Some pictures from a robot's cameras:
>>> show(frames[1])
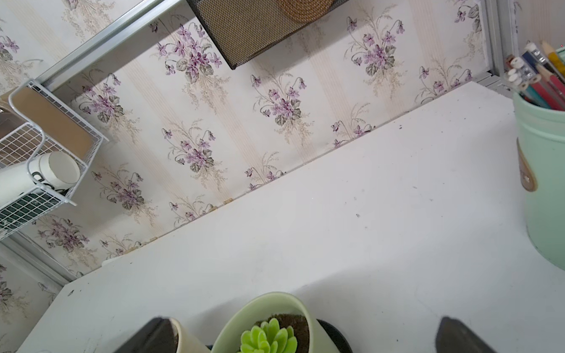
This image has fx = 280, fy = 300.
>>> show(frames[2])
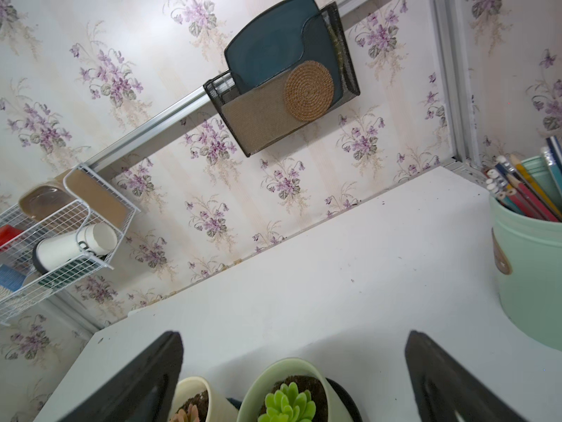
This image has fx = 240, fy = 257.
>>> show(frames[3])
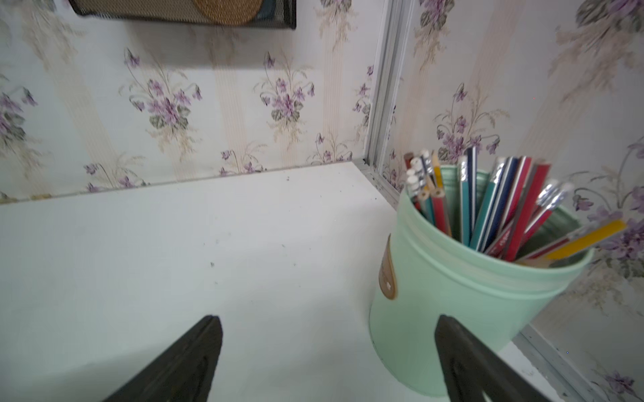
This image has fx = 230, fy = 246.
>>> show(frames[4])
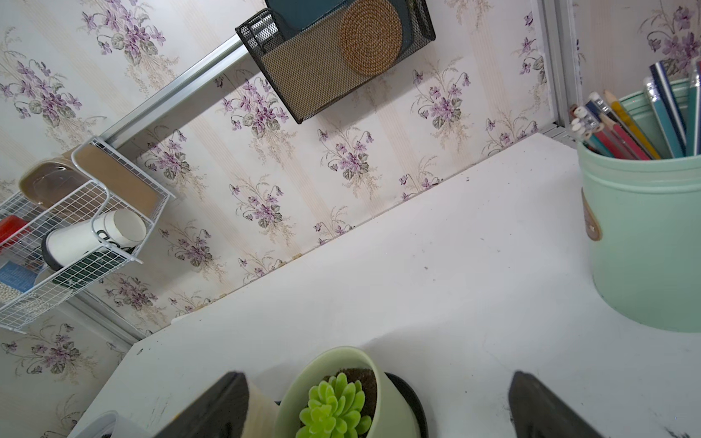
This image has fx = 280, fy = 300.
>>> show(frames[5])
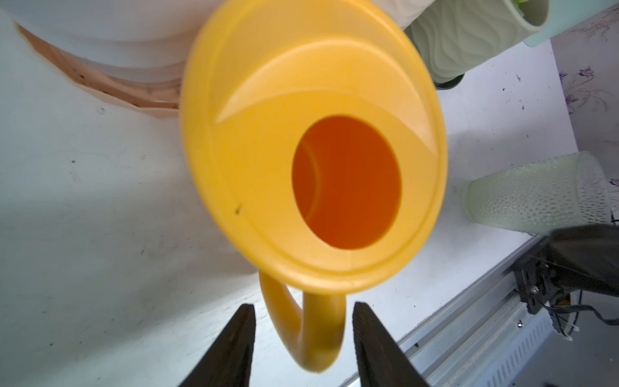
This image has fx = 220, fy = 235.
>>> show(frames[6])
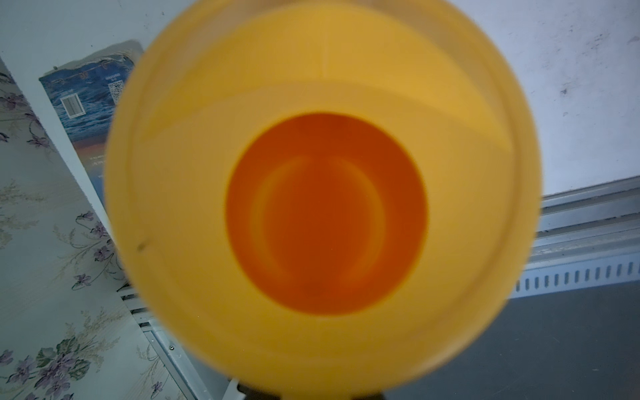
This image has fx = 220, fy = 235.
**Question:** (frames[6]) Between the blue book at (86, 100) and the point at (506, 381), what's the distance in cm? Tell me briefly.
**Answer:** About 69.5 cm.

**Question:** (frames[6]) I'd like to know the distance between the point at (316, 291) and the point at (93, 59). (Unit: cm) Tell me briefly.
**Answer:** Roughly 33.4 cm.

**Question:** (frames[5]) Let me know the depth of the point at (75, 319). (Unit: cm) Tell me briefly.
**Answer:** 12.5 cm from the camera.

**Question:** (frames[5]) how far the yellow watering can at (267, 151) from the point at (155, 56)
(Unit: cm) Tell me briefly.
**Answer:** Around 9.1 cm, point to point.

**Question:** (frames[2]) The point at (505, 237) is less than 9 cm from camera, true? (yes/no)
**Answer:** No.

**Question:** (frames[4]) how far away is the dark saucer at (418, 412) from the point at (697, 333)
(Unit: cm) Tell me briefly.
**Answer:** Around 23.8 cm.

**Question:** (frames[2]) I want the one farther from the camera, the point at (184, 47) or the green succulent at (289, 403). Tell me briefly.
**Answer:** It would be the point at (184, 47).

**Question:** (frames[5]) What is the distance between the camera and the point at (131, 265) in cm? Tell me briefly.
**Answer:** Its depth is about 13.8 cm.

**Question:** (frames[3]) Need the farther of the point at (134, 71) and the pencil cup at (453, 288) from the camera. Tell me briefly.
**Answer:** The point at (134, 71) is the more distant one.

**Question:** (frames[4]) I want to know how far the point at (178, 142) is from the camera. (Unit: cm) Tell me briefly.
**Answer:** It's 61.8 cm away.

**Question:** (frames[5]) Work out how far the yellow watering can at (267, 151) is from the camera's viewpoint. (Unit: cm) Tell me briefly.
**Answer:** The yellow watering can at (267, 151) sits about 5.4 cm away.

